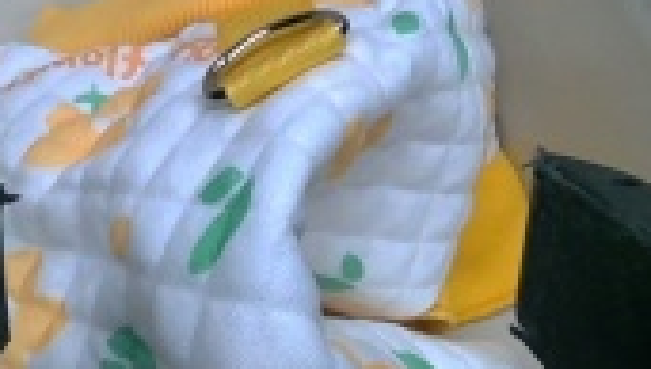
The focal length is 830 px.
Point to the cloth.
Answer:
(230, 336)

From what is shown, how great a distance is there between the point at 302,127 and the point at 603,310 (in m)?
0.047

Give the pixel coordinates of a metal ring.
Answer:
(276, 55)

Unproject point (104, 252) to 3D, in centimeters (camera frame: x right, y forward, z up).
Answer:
(-3.7, 13.3, -1.1)

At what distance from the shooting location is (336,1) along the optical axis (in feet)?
0.527

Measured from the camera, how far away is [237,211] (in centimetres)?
11.2

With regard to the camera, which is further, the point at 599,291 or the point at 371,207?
the point at 371,207

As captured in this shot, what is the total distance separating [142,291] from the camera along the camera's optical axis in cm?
12.0

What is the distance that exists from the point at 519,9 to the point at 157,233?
120 millimetres

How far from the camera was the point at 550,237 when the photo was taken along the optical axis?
100 mm

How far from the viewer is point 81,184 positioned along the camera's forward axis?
0.141 m

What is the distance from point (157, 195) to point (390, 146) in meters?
0.051

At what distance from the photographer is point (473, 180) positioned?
0.177 metres

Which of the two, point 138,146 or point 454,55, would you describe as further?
point 454,55

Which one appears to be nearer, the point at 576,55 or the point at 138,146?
the point at 138,146

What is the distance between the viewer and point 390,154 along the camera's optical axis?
159 mm

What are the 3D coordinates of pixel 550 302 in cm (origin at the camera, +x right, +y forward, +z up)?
(2.5, 10.1, -1.3)

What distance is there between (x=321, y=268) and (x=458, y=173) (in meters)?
0.033

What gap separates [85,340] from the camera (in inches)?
5.20
